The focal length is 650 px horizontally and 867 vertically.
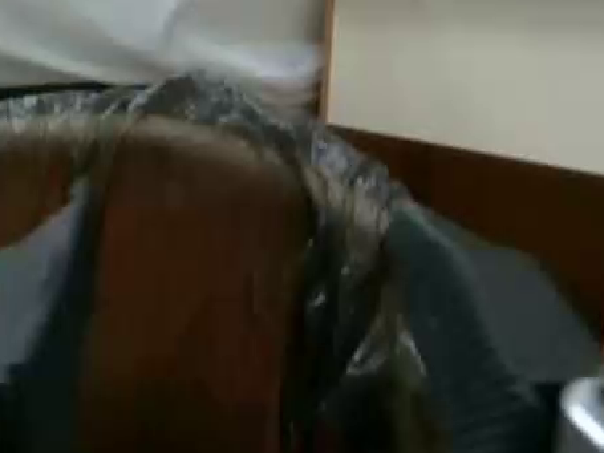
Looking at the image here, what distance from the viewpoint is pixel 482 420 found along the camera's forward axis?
9.7cm

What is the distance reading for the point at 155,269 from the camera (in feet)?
0.671

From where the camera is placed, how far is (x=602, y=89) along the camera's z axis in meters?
0.672

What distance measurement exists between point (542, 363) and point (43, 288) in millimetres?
72

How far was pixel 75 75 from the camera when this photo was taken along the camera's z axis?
628 mm

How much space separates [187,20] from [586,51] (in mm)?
403

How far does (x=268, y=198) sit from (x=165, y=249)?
0.119ft

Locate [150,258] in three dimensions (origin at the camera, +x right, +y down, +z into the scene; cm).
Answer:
(-4.9, 0.8, 20.3)

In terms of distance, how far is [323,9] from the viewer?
888 millimetres

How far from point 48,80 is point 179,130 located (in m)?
0.486

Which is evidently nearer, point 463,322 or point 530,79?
point 463,322

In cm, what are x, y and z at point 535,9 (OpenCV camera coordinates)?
(23.1, -16.3, 70.0)

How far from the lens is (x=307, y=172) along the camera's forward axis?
19.1 centimetres

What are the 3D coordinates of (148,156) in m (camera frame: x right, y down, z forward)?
(-0.047, -0.016, 0.192)

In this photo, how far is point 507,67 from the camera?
72.5 cm

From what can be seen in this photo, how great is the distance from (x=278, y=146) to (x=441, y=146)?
0.695 meters

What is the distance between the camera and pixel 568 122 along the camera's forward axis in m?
0.694

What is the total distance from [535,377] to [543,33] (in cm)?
66.3

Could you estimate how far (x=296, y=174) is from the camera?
0.628ft
